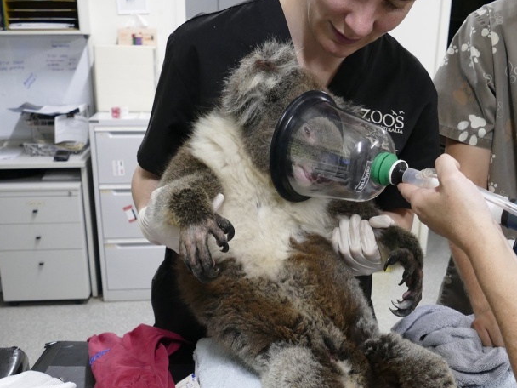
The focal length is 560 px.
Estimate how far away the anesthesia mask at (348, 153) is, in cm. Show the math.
Opposite edges: (269, 164), (409, 165)
Real size ≈ 30.7 cm
Apparent size = √((409 - 269)² + (165 - 164)²) = 140 px
Depth = focal length × real size / apparent size = 560 × 30.7 / 140 = 122.8 cm
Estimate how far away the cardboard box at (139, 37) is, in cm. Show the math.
Opposite edges: (117, 35), (156, 37)
Real size ≈ 31.3 cm
Apparent size = √((156 - 117)² + (37 - 35)²) = 39 px
Depth = focal length × real size / apparent size = 560 × 31.3 / 39 = 449.4 cm
